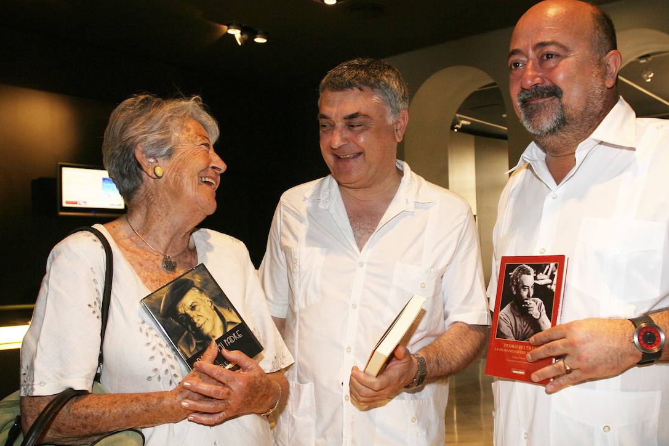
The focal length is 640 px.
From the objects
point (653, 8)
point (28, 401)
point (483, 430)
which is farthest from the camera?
point (653, 8)

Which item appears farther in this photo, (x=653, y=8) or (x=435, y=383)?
(x=653, y=8)

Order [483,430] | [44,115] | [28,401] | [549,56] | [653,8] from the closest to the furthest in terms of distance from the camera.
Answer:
[28,401] < [549,56] < [483,430] < [653,8] < [44,115]

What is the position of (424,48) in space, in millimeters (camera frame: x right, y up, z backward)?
(1208, 2329, -8601)

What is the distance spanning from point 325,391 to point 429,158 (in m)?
7.07

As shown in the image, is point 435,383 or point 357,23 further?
point 357,23

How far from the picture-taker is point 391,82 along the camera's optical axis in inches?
88.6

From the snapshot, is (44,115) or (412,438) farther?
(44,115)

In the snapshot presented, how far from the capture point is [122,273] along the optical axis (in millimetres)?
1662

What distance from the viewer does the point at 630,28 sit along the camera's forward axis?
6.95 metres

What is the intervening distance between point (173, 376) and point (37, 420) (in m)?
0.33

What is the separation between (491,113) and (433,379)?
37.2ft

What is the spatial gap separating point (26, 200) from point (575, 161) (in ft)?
24.9

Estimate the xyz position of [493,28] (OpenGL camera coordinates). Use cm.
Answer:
(194, 236, -775)

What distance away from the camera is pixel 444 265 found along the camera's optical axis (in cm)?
215

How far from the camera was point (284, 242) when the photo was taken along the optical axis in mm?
2351

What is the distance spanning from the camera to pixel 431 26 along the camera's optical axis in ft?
25.1

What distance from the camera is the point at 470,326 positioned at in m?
2.11

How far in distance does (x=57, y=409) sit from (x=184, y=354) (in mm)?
303

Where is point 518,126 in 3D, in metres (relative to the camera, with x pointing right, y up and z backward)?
(2.19, 1.15, -7.56)

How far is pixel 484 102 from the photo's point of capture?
38.5 ft

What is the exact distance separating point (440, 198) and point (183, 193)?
0.88 metres

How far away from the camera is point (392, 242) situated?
85.3 inches
